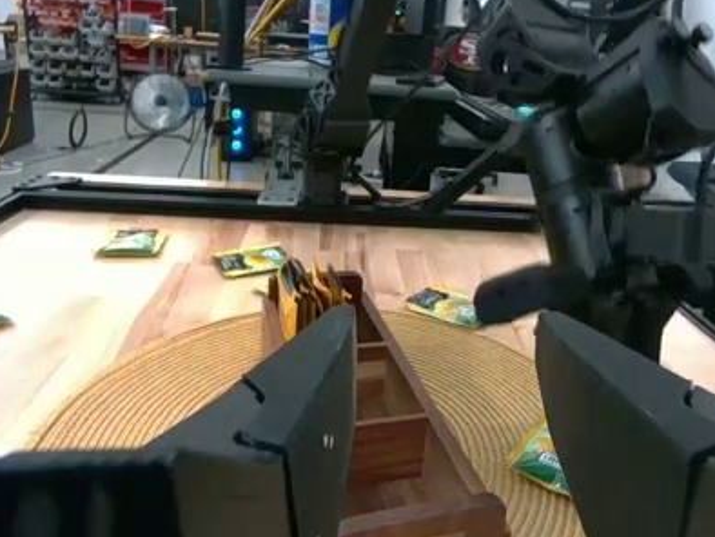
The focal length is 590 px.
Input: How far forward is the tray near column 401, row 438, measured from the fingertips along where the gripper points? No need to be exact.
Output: Around 0.15 m.
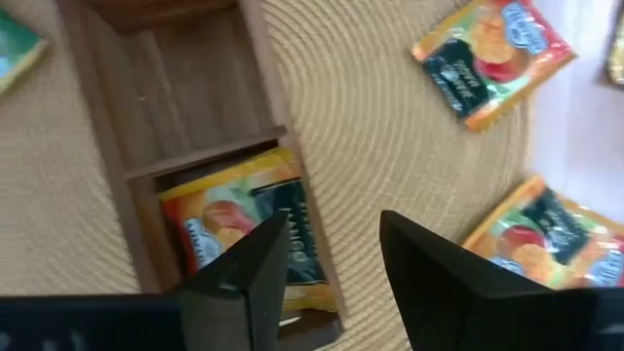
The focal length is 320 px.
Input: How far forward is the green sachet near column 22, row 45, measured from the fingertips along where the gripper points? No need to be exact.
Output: Around 0.08 m.
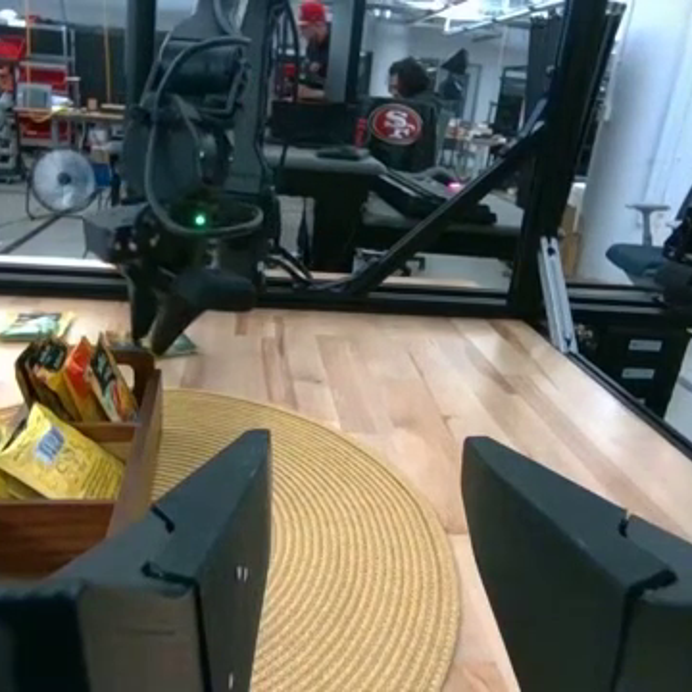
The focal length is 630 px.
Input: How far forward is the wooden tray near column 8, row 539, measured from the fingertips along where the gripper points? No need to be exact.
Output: Around 0.14 m.
